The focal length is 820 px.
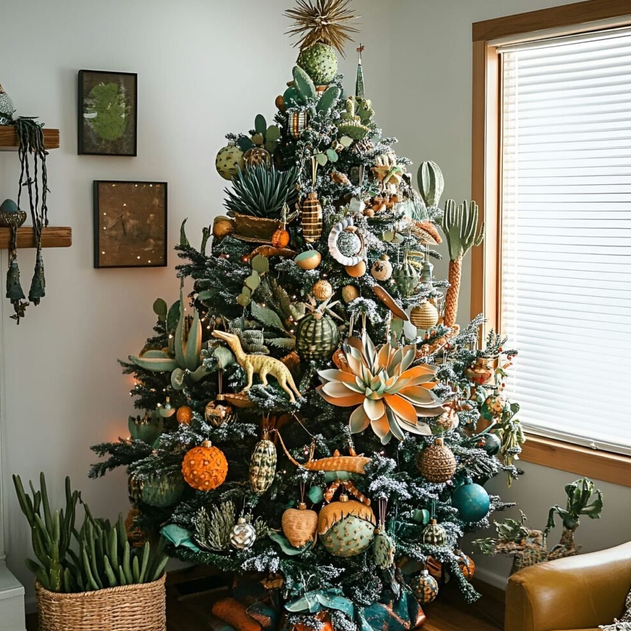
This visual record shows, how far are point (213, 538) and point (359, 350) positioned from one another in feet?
2.42

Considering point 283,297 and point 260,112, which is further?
point 260,112

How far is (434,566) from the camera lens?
2.93 meters

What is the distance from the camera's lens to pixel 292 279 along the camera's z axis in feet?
8.81

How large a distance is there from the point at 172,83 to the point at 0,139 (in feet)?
2.69

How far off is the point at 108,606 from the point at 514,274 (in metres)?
1.96

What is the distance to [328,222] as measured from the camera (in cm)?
261

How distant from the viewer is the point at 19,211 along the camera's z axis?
9.05 feet

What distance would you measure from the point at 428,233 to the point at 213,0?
4.45 ft

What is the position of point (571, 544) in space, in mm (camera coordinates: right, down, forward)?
(870, 778, 2768)

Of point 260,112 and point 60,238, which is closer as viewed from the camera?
point 60,238

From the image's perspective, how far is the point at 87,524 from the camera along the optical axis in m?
2.66

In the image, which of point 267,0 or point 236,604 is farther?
point 267,0

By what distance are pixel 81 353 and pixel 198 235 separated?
67 centimetres

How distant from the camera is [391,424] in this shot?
251cm

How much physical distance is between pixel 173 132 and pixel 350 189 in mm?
945

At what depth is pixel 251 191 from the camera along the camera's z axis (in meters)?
2.63

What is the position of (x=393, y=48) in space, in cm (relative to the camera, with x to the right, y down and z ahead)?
(36, -122, 373)

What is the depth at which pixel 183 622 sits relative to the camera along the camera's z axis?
3.01 m

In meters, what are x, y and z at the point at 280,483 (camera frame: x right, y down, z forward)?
(-0.11, 0.53, 2.60)

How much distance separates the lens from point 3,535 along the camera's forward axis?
2936 mm
